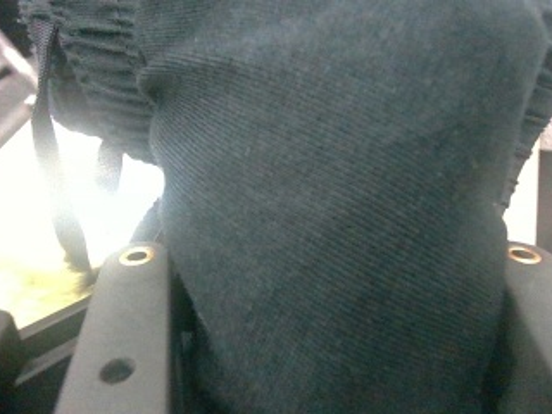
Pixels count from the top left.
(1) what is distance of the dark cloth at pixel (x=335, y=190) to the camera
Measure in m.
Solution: The dark cloth at pixel (x=335, y=190) sits about 0.058 m away.
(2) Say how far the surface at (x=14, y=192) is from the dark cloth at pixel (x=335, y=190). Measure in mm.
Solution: They're about 437 mm apart.
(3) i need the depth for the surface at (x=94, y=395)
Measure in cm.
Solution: It's roughly 5.0 cm from the lens.
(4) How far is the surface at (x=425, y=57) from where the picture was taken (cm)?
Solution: Looks like 5.8 cm.
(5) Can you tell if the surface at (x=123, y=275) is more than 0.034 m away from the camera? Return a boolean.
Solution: true
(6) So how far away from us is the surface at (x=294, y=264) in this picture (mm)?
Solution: 61 mm or so.
